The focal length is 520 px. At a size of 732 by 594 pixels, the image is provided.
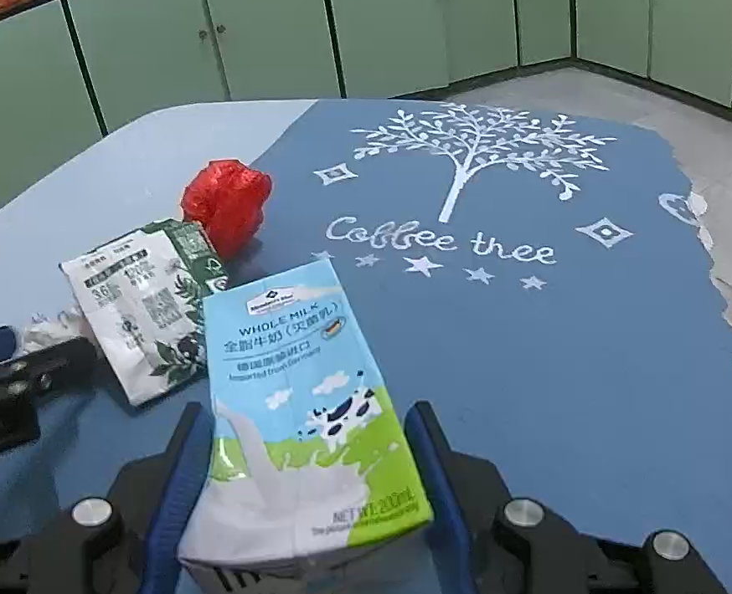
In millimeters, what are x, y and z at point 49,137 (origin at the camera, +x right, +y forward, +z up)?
(-979, 1333, 506)

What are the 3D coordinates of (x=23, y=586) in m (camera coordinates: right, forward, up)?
(-0.051, 0.056, -0.045)

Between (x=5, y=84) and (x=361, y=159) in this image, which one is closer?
(x=361, y=159)

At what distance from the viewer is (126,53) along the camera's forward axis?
1.363 metres

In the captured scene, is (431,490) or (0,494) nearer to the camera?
(431,490)

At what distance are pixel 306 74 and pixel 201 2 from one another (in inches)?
18.19

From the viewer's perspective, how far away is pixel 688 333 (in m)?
0.202

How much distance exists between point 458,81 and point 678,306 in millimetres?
2049

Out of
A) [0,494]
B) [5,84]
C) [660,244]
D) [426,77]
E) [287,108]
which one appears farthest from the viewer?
[426,77]

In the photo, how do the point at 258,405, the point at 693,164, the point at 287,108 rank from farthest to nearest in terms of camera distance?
the point at 693,164 → the point at 287,108 → the point at 258,405

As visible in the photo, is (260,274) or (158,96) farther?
(158,96)

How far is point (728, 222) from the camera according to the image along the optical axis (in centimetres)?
112.0

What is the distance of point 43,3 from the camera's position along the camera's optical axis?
1122mm

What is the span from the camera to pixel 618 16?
1.914 m

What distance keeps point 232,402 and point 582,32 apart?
2.670 meters

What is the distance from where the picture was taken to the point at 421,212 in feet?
1.000

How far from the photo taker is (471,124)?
0.403 meters

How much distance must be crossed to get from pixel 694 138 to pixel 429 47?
109.0 cm

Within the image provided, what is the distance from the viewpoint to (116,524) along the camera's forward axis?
7.0cm

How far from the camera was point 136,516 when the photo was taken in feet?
0.247

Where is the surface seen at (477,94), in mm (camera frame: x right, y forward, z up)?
(484, 2009, 845)

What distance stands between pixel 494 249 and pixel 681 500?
161 millimetres
